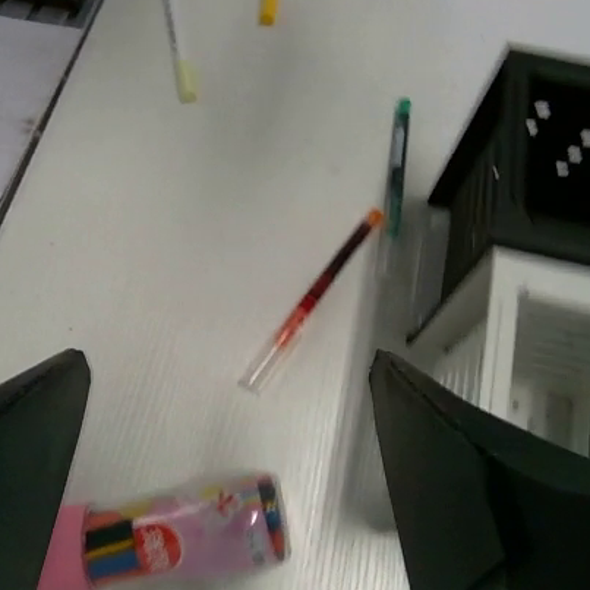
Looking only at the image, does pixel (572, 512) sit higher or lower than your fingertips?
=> lower
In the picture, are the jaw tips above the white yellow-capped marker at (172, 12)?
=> no
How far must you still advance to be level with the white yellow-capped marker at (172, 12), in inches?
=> 14 in
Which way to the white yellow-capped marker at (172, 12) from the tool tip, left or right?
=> left
